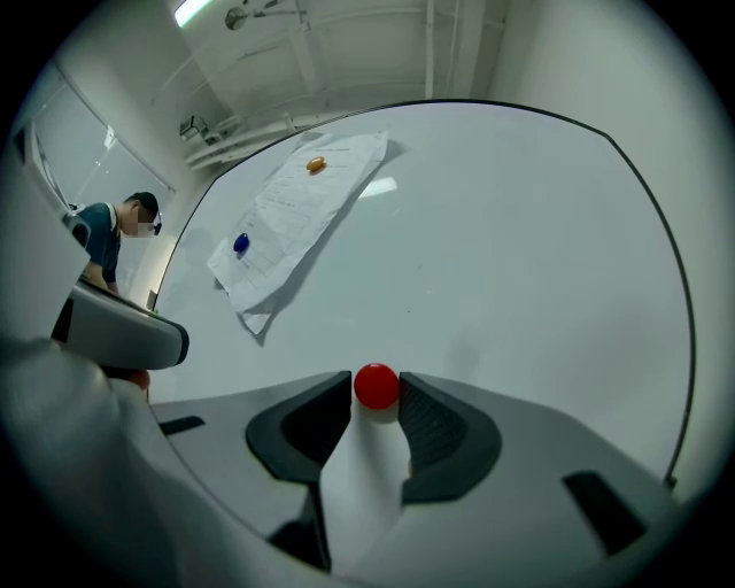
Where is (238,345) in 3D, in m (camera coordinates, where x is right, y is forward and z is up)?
(-0.144, 0.158, -0.058)

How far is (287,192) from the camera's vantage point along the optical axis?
218 millimetres

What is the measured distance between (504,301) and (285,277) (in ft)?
0.59

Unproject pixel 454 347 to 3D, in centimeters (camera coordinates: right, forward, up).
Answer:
(5.3, 10.1, -3.5)

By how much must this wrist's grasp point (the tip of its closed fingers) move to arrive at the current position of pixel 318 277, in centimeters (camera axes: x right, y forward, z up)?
(-3.9, 4.4, 6.6)

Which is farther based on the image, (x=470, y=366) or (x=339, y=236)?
(x=339, y=236)

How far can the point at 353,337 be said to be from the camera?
12.3 centimetres

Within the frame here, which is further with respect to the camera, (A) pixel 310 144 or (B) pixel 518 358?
(A) pixel 310 144

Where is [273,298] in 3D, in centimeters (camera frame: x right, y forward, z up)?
(-9.2, 15.3, -0.6)

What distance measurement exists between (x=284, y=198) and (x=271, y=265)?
11.3 centimetres

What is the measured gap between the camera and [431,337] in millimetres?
107

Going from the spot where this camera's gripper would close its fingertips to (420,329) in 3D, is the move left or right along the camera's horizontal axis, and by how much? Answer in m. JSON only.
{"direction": "right", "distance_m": 0.040}

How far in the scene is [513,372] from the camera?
0.08 m

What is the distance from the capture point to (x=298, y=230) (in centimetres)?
17.9

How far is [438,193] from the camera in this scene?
141 millimetres

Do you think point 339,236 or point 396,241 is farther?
point 339,236

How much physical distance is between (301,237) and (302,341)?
10.7cm

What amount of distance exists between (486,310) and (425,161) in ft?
0.54

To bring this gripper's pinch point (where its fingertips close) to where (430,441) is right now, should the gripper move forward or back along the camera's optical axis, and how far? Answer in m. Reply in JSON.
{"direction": "back", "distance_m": 0.038}

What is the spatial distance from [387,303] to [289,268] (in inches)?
3.95

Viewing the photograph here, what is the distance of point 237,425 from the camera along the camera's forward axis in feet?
0.44

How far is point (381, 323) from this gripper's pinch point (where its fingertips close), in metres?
0.04

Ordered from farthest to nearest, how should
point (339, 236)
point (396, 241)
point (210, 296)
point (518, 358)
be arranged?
point (210, 296) > point (339, 236) > point (396, 241) > point (518, 358)

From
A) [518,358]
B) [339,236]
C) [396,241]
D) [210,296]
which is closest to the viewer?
[518,358]

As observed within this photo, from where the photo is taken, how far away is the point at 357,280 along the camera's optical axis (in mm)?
137

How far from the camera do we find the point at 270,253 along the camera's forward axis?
0.599 feet

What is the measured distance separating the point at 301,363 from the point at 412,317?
3.72 inches
